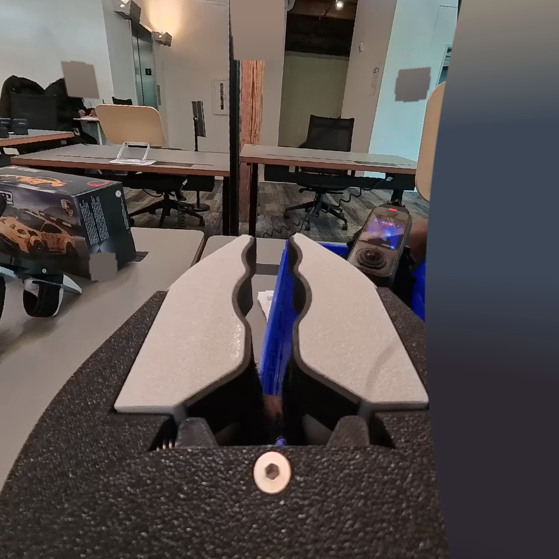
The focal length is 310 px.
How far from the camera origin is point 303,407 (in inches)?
3.08

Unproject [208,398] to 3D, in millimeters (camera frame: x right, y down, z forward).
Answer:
(-15, 25, 68)

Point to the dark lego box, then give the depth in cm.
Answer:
[45,221], 46.3 cm

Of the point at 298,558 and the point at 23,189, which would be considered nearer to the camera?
the point at 298,558

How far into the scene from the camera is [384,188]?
1.846m

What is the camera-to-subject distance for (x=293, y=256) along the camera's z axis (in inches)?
4.64

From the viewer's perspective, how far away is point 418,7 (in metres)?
3.737

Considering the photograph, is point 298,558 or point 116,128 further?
point 116,128

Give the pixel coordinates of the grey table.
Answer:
(6,388)

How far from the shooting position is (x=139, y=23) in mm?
4142

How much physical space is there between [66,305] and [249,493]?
0.487 meters

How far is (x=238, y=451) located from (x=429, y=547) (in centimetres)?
3.0

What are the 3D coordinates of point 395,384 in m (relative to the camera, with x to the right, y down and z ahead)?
(0.025, 0.022, 0.069)

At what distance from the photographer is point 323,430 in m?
0.288

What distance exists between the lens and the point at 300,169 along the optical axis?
1.849m

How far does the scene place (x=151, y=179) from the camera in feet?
5.633

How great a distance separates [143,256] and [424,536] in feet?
2.025

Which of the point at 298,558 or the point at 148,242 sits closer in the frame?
the point at 298,558
